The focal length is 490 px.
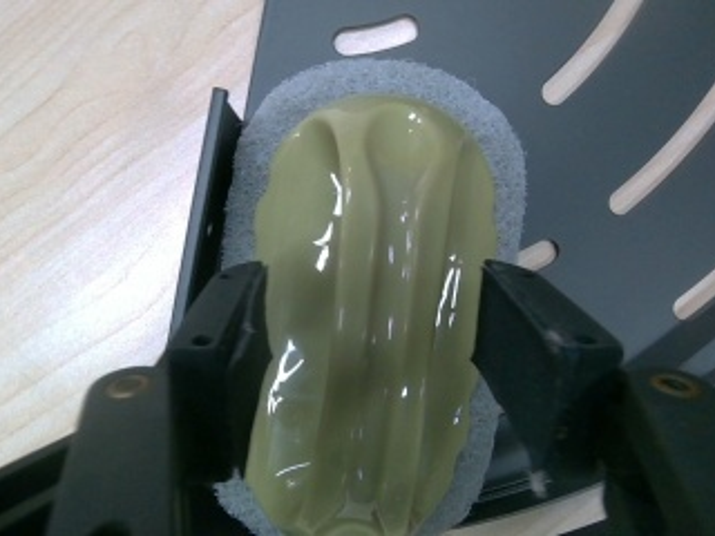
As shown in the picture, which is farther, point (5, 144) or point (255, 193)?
point (5, 144)

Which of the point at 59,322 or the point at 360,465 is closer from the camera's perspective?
the point at 360,465

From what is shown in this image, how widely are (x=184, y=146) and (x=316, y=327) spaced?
0.277 ft

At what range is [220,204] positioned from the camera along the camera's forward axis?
4.37 inches

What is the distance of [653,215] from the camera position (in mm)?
159

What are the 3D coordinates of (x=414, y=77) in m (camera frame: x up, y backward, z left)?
(0.047, -0.121, -0.014)

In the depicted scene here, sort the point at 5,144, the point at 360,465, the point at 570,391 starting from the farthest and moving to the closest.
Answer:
1. the point at 5,144
2. the point at 360,465
3. the point at 570,391

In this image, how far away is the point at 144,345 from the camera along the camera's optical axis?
0.15m

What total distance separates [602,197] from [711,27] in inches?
2.39

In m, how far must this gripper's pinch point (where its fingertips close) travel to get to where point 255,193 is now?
0.04

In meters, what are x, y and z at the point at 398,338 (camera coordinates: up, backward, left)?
(-0.014, -0.095, -0.008)

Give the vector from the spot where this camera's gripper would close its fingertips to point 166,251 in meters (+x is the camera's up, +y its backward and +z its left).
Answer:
(0.013, -0.035, 0.063)

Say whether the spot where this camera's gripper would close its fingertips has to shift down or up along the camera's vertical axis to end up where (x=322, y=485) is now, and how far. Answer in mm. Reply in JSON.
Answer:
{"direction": "down", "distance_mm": 38}

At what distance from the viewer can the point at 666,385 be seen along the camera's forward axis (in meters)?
0.07

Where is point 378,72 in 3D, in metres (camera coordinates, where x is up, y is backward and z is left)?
(0.044, -0.109, -0.005)

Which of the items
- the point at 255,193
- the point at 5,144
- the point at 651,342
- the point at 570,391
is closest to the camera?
the point at 570,391

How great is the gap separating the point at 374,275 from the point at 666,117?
0.404 feet

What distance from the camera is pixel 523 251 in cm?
15.8

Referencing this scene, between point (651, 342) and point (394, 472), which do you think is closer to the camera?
point (394, 472)

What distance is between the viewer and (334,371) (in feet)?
0.31

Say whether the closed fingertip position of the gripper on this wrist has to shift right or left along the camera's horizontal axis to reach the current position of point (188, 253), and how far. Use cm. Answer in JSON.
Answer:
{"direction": "left", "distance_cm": 4.0}

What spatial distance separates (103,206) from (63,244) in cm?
1.8

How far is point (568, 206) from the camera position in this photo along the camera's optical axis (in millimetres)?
157

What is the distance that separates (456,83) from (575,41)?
52mm

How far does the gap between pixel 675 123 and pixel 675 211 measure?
0.089 ft

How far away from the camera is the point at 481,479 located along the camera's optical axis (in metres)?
0.14

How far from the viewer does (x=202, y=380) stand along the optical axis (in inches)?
2.75
